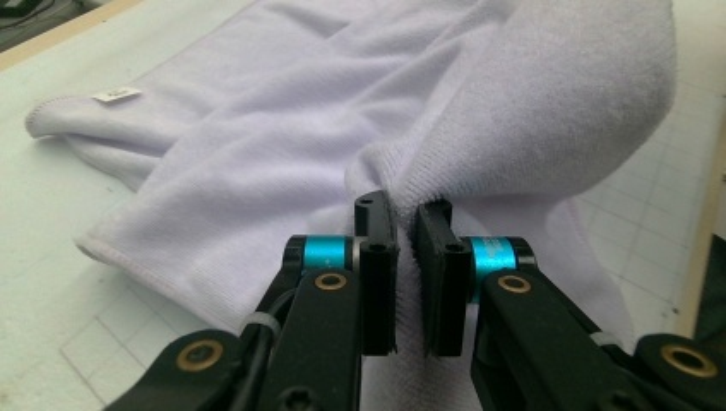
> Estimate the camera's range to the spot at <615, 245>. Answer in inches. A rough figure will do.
roughly 8 in
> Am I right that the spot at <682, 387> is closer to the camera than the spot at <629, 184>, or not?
yes
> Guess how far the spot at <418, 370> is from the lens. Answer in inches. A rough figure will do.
roughly 4 in
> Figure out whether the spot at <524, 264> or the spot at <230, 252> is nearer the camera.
the spot at <524, 264>
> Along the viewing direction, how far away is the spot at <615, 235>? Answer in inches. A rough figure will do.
roughly 8 in
